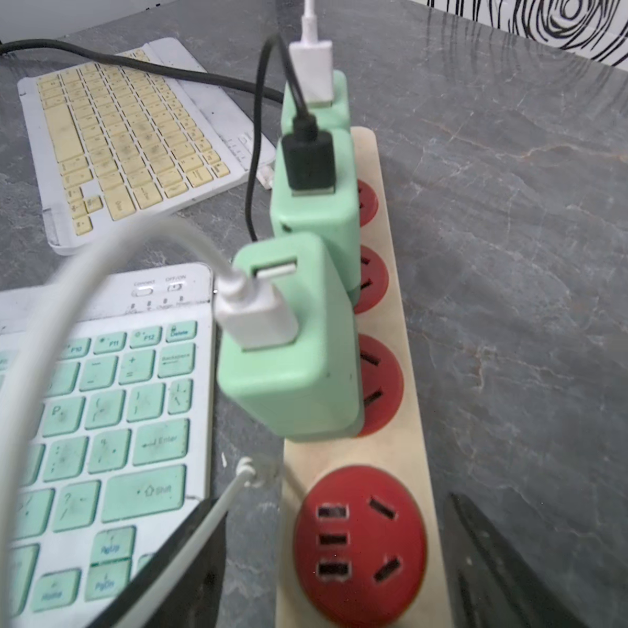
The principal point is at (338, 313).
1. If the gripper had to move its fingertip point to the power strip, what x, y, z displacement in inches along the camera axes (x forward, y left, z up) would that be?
(0.5, -0.7, 0.4)
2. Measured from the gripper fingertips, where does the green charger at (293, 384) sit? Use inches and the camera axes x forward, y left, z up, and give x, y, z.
(-0.9, 0.3, 1.4)
